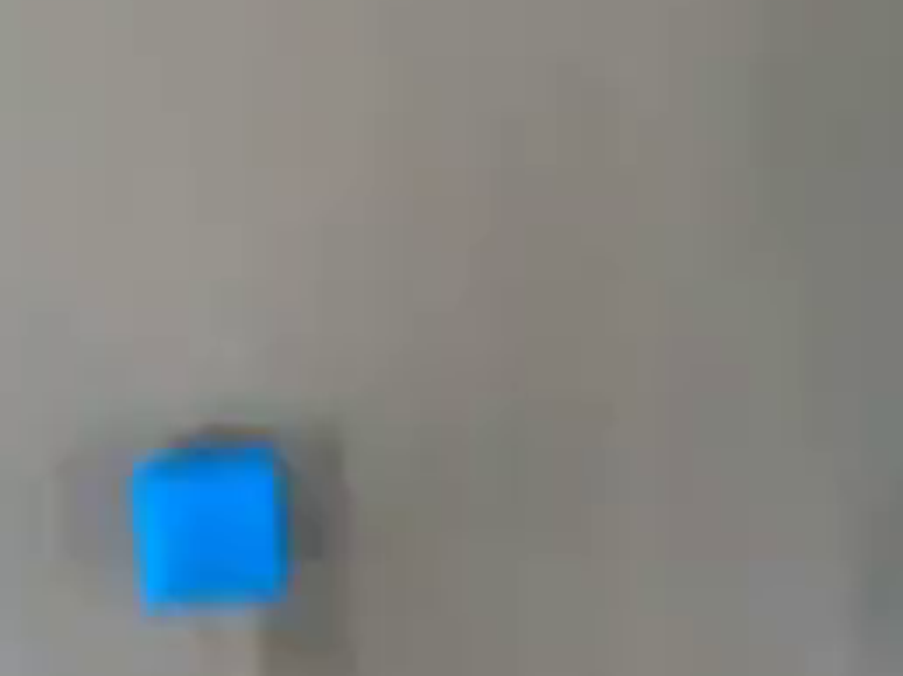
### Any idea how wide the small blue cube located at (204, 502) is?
2.2 cm

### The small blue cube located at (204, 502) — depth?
19.6 cm

